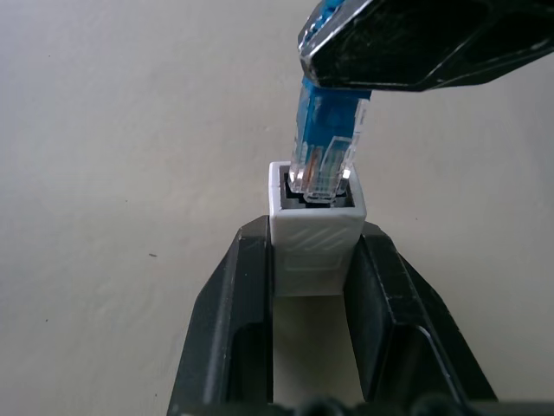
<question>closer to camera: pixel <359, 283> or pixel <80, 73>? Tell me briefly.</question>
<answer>Pixel <359, 283>.</answer>
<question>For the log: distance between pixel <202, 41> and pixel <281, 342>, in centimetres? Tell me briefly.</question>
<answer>Somewhere around 13.5 centimetres.</answer>
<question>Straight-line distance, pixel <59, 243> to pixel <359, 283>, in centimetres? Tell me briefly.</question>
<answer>About 8.7 centimetres, straight-line.</answer>
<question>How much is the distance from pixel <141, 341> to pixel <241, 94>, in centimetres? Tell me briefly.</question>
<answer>Estimated: 9.9 centimetres.</answer>
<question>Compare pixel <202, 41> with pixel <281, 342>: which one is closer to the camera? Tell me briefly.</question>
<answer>Going with pixel <281, 342>.</answer>
